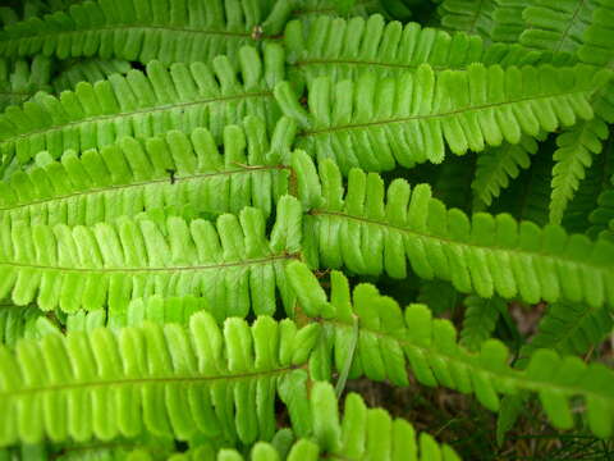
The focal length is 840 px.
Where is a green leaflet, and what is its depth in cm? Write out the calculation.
Position in the image: (436, 113)
Edges: (301, 126), (608, 77)
Size in the image = √((608 - 301)² + (126 - 77)²) = 311 px
True size ≈ 10.0 cm
Distance = focal length · true size / size in the image = 840 · 10.0 / 311 = 27.0 cm
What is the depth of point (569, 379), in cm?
21.9
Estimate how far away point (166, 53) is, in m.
0.312
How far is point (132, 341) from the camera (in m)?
0.231
